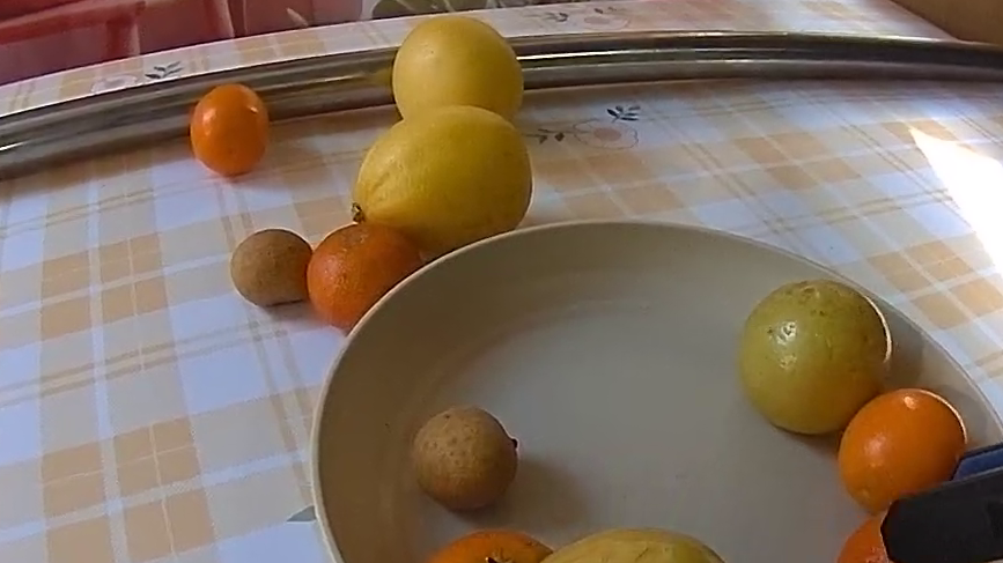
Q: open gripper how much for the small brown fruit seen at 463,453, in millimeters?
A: 26 mm
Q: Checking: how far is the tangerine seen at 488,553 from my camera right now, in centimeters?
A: 18.4 cm
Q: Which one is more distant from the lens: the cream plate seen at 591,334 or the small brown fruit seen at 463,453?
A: the cream plate
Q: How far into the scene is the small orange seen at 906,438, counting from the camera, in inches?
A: 9.0 in
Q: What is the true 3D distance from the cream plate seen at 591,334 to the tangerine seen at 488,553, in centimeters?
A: 11.2 cm
